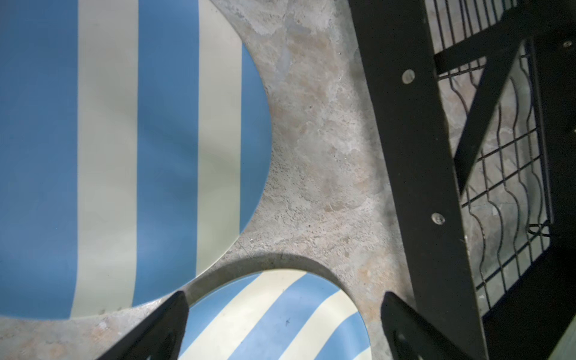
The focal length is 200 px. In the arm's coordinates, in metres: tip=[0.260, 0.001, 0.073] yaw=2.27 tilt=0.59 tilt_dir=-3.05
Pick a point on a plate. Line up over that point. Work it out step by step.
Plate: at (136, 131)
Where the gripper would land: (254, 253)
Error right in the picture ≈ -0.075 m
Error up in the picture ≈ 0.082 m
Picture right, in the arm's axes = (cos(yaw), sin(yaw)) = (cos(2.27), sin(2.27)) = (-0.644, 0.765)
Picture up, in the arm's axes = (-sin(yaw), cos(yaw)) = (-0.765, -0.644)
Move = error right * picture right + error up * picture up = -0.075 * (-0.644, 0.765) + 0.082 * (-0.765, -0.644) = (-0.014, -0.110) m
Goal = tip + move = (0.260, 0.001) + (-0.014, -0.110) = (0.246, -0.109) m
Distance to move = sqrt((-0.014)^2 + (-0.110)^2) = 0.111 m
Lined up before moving (within 0.02 m)? 0.111 >= 0.02, so no
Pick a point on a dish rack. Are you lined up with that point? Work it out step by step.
Dish rack: at (483, 79)
Where the gripper would land: (254, 253)
Error right in the picture ≈ 0.104 m
Error up in the picture ≈ 0.102 m
Picture right, in the arm's axes = (cos(yaw), sin(yaw)) = (cos(2.27), sin(2.27)) = (-0.644, 0.765)
Picture up, in the arm's axes = (-sin(yaw), cos(yaw)) = (-0.765, -0.644)
Move = error right * picture right + error up * picture up = 0.104 * (-0.644, 0.765) + 0.102 * (-0.765, -0.644) = (-0.145, 0.014) m
Goal = tip + move = (0.260, 0.001) + (-0.145, 0.014) = (0.115, 0.015) m
Distance to move = sqrt((-0.145)^2 + 0.014^2) = 0.146 m
Lined up (within 0.02 m)? 0.146 >= 0.02, so no
